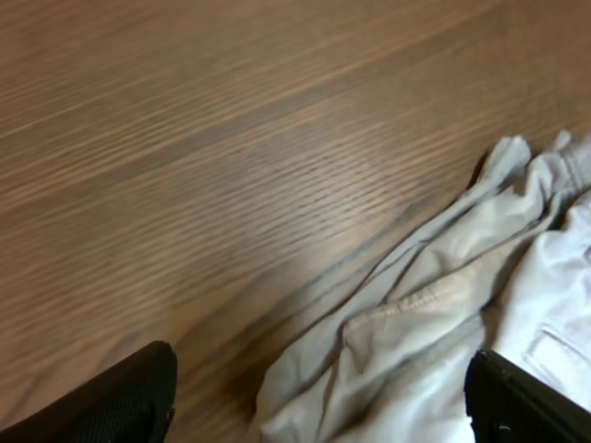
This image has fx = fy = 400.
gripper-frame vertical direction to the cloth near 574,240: Down
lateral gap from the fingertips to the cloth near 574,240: Right by 5.5 inches
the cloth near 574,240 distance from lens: 8.8 inches
